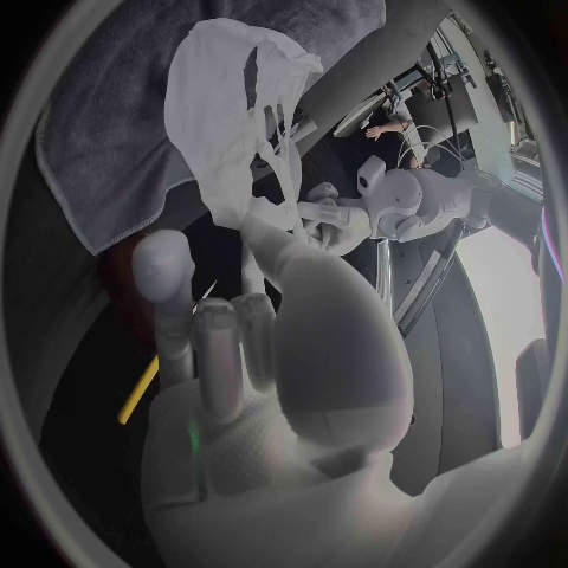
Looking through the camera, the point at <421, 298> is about 52.1 cm away.
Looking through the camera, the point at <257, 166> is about 33.4 cm away.
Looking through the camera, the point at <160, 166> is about 10.6 cm away.
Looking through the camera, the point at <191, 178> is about 16.7 cm away.
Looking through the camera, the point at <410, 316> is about 55.6 cm away.
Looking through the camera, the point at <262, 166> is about 35.6 cm away.
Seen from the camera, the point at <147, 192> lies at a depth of 11.1 cm.
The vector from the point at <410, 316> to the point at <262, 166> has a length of 73.8 cm.
